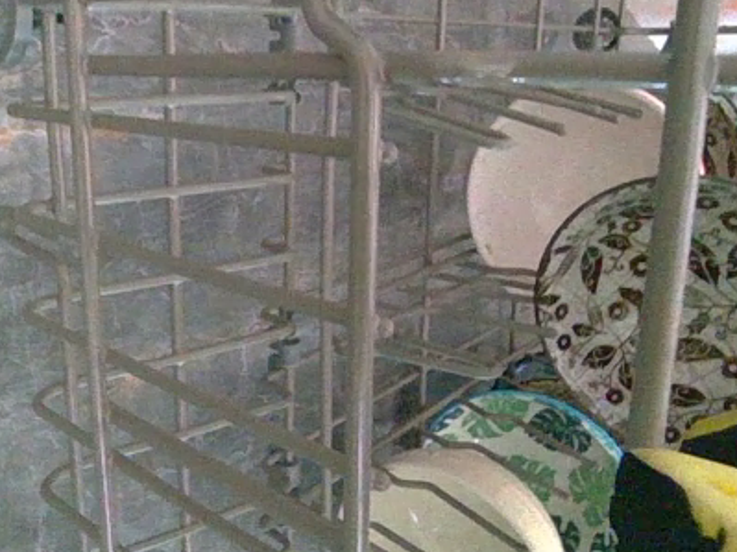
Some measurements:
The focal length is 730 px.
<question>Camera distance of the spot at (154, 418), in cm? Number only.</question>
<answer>30.1</answer>
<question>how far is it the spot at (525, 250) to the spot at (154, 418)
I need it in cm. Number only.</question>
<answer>21.8</answer>
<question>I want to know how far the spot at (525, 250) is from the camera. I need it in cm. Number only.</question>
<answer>40.8</answer>
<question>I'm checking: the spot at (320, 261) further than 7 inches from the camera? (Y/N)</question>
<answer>Y</answer>
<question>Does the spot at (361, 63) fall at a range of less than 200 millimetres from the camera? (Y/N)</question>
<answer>Y</answer>
